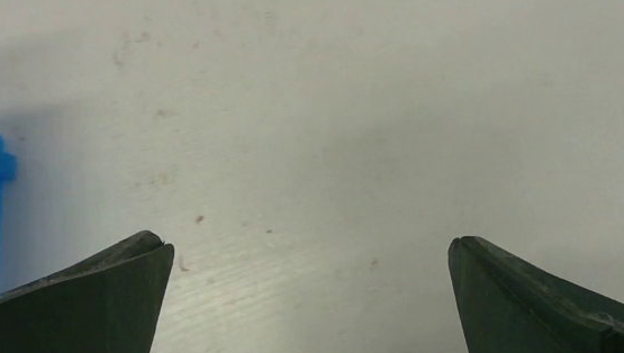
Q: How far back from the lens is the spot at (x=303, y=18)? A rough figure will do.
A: about 0.31 meters
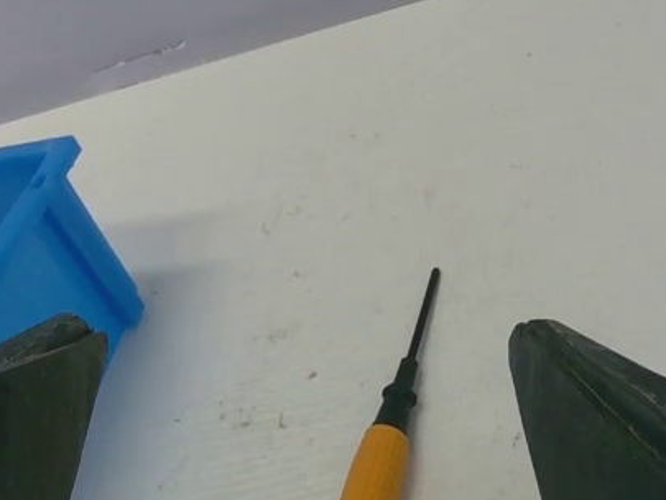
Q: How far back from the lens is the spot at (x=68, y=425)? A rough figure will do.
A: about 0.13 meters
